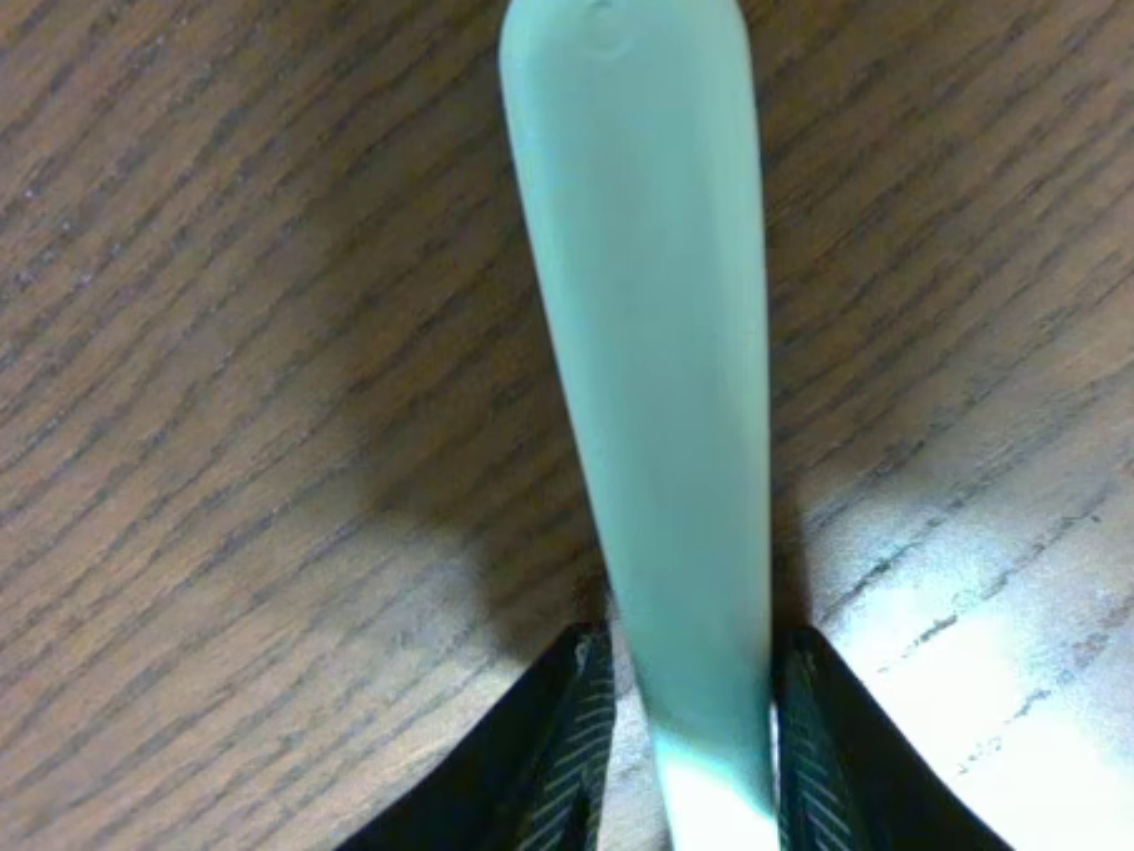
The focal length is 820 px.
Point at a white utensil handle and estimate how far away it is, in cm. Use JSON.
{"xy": [628, 81], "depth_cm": 7.0}
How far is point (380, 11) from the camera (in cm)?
7.5
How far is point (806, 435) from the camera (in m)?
0.087
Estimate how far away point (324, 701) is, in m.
0.099
